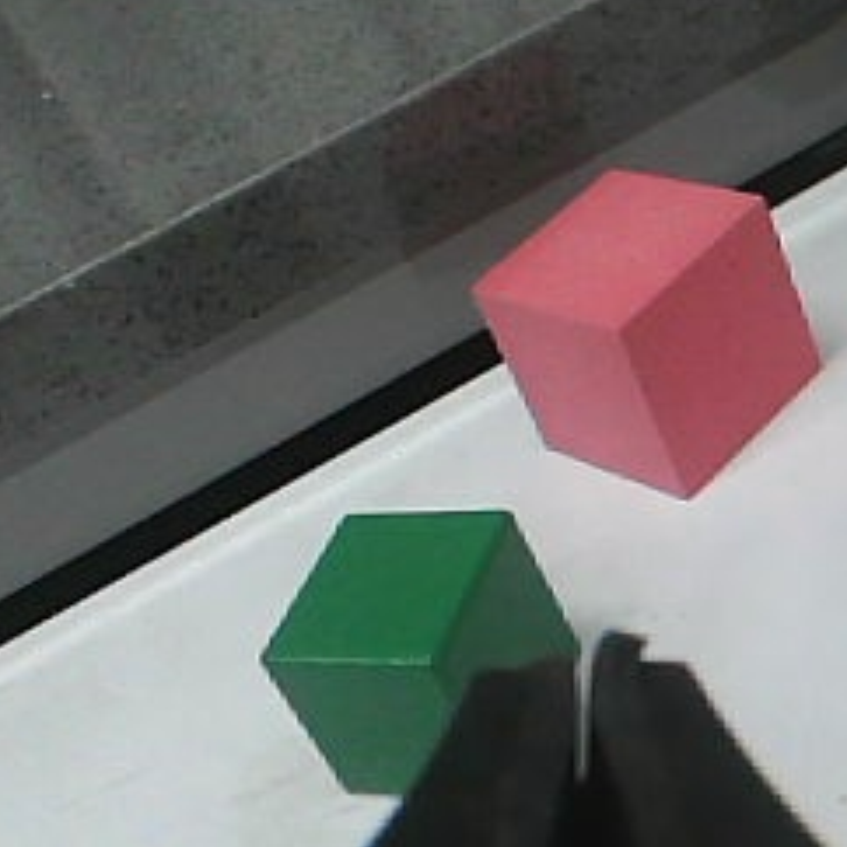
### I need the width of the pink cube seen at <649, 320>. No need to be exact. Reply in plain English.
A gripper closing on the pink cube seen at <649, 320> needs an opening of about 87 mm.

